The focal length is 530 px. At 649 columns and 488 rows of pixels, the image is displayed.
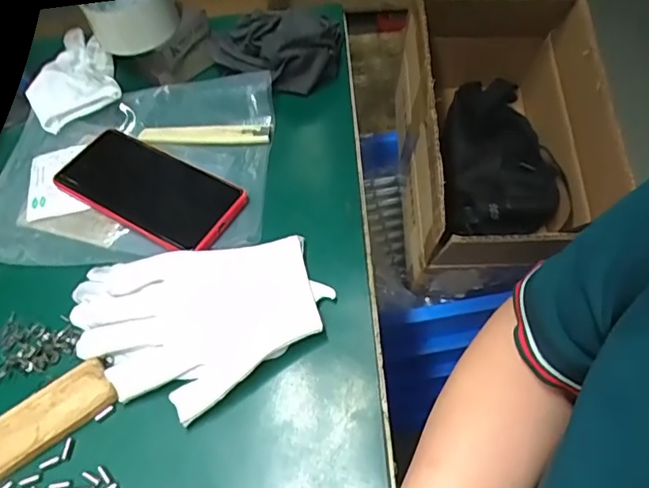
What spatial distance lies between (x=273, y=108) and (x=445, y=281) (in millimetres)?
282

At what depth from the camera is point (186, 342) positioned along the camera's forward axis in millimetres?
367

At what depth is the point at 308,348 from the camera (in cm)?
36.6

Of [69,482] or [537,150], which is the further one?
[537,150]

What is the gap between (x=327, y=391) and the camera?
349 mm

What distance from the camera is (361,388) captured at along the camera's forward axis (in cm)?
34.8

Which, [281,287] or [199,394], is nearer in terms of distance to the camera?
[199,394]

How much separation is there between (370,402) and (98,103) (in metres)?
0.36

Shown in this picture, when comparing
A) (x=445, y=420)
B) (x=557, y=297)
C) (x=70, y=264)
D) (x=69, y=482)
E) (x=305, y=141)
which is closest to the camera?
(x=557, y=297)

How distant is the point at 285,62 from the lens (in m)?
0.49

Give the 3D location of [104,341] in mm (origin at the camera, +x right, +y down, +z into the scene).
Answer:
(-156, 69, 378)

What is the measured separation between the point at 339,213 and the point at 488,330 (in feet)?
0.53

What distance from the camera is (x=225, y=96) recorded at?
1.614 feet

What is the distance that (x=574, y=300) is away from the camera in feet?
0.83

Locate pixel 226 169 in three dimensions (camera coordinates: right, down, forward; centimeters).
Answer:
(-8.7, -6.6, 46.9)

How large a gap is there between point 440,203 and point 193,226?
0.762ft

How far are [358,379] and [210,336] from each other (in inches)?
4.14

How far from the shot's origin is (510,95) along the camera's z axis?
0.76 metres

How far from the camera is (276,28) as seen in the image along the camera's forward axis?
504 millimetres

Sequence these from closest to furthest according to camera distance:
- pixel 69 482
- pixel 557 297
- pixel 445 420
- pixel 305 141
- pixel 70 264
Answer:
pixel 557 297 < pixel 445 420 < pixel 69 482 < pixel 70 264 < pixel 305 141

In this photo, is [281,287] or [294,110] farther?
[294,110]

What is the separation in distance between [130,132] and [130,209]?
105 millimetres

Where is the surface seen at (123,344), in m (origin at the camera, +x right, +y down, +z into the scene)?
(-0.142, 0.071, 0.375)
